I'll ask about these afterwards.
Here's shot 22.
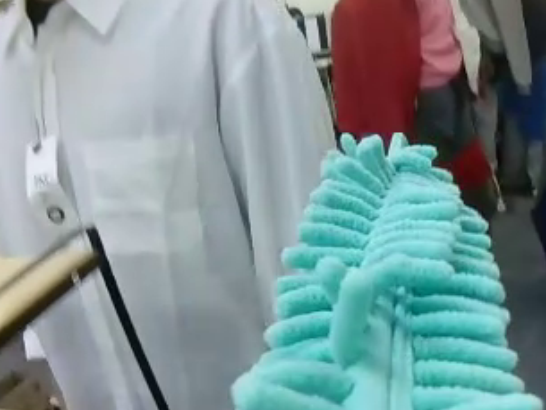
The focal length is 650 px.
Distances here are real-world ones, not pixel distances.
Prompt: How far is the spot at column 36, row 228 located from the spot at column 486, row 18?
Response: 9.1 ft

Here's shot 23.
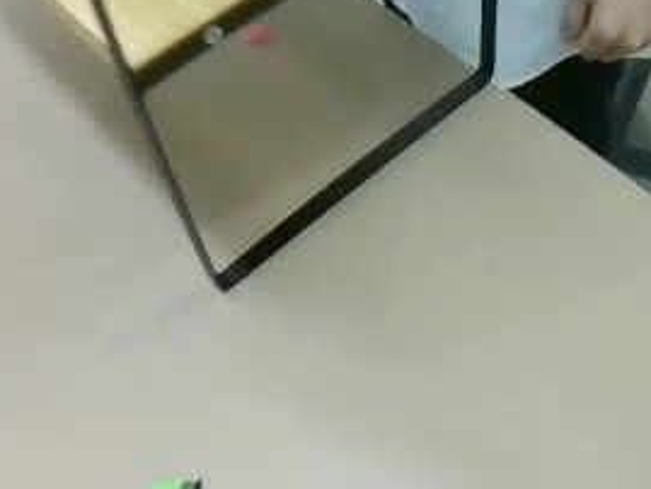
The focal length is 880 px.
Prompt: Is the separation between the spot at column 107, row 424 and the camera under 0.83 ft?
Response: No

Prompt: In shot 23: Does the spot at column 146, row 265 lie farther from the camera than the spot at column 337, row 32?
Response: No

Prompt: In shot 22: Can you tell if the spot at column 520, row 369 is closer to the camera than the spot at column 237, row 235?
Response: No

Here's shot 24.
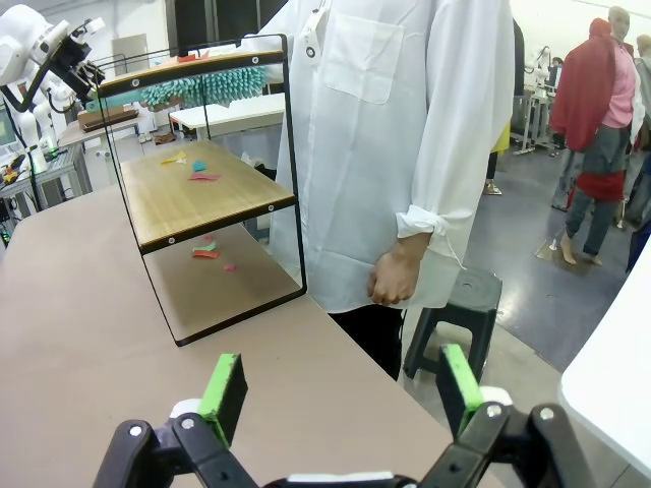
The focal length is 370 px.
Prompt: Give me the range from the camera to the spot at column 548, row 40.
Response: 12.6 ft

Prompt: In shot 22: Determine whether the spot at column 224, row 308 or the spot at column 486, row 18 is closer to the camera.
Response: The spot at column 224, row 308

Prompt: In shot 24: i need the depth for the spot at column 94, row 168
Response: 11.6 ft

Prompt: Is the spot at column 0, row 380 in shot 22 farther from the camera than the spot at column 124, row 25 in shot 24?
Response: No

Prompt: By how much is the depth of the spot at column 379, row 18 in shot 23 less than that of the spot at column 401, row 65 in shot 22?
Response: 5.6 ft

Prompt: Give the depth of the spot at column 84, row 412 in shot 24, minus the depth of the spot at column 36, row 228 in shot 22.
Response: -1.2 ft

